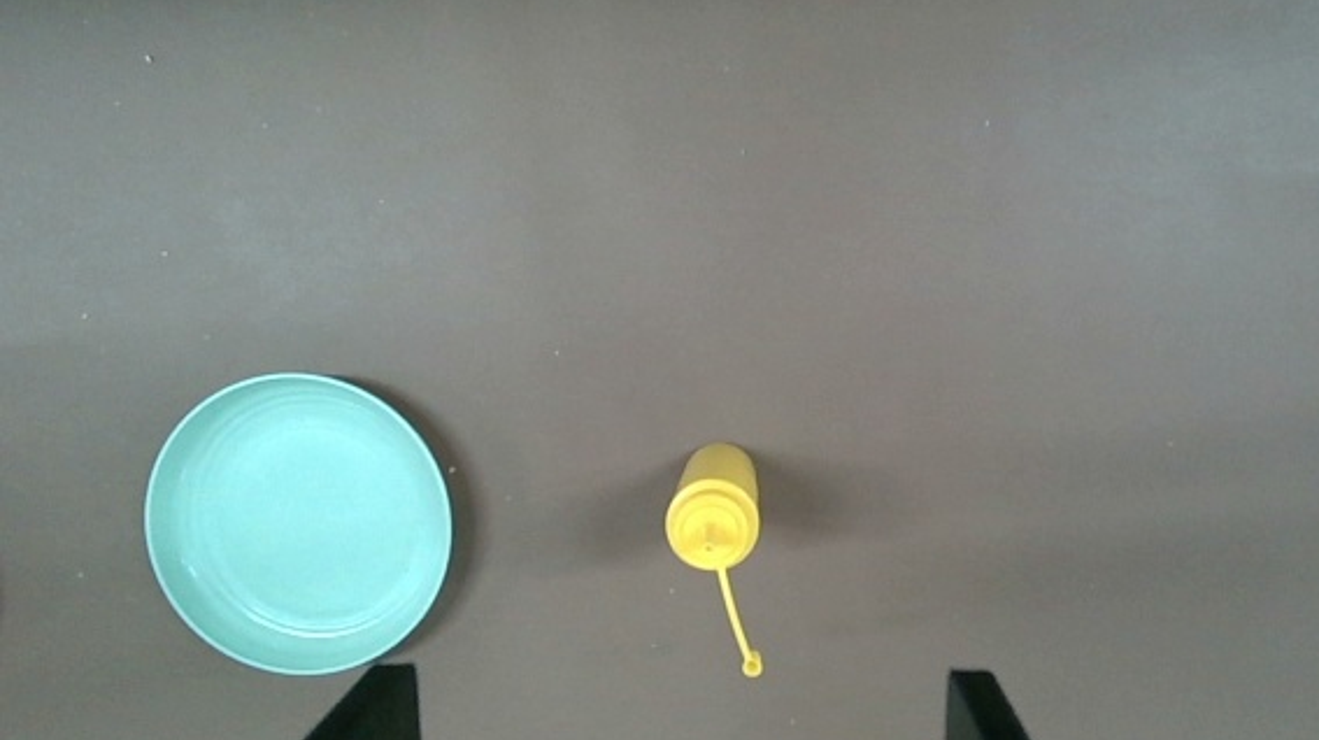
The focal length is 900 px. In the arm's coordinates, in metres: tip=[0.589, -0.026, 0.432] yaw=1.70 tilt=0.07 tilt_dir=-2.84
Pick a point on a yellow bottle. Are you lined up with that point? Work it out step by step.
Yellow bottle: pixel (715, 503)
Going straight down, the gripper lands at: (736, 424)
Gap right in the image ≈ -0.008 m
Gap up in the image ≈ -0.023 m
Image right, in the arm's axes = (cos(yaw), sin(yaw)) = (cos(1.70), sin(1.70)) = (-0.129, 0.992)
Image up, in the arm's axes = (-sin(yaw), cos(yaw)) = (-0.992, -0.129)
Move = gap right × image right + gap up × image up = -0.008 × (-0.129, 0.992) + (-0.023) × (-0.992, -0.129) = (0.024, -0.005) m
Goal = tip + move = (0.589, -0.026) + (0.024, -0.005) = (0.613, -0.031) m
Length of the move = √(0.024² + (-0.005)²) = 0.025 m
Lined up (within 0.02 m)? 0.025 ≥ 0.02, so no
